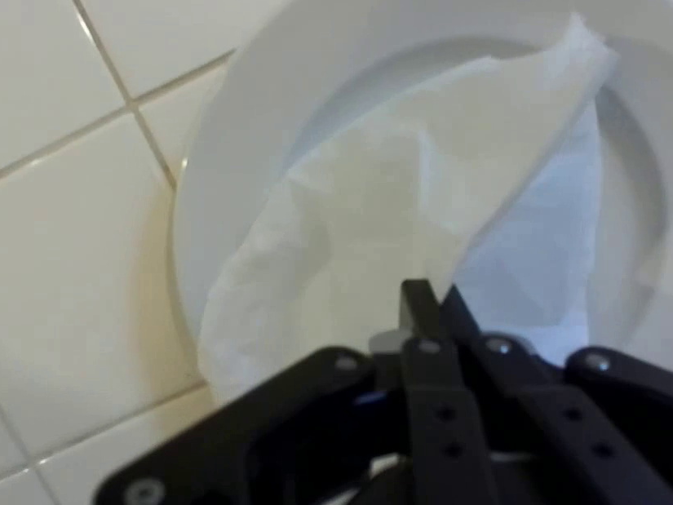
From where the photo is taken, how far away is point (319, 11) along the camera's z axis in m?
0.21

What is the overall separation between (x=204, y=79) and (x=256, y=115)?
0.03m

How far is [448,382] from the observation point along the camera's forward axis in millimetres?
111

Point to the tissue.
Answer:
(361, 197)

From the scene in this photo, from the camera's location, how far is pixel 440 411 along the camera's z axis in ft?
0.32

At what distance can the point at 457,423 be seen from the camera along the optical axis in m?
0.10

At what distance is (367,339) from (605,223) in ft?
0.37

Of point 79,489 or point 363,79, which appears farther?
point 79,489

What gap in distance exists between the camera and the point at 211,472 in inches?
3.55

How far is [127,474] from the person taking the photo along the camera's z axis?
9.0 cm

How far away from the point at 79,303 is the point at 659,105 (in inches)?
9.17

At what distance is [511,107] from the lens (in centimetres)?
16.7

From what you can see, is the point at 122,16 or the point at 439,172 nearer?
the point at 439,172

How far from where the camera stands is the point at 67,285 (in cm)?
24.0

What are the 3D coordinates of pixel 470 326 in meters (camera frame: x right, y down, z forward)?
(0.031, 0.017, 0.141)

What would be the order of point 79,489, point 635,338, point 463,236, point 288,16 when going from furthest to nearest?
point 79,489 > point 635,338 > point 288,16 > point 463,236

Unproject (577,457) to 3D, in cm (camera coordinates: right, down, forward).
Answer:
(3.5, 3.0, 8.8)

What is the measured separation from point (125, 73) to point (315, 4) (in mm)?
77
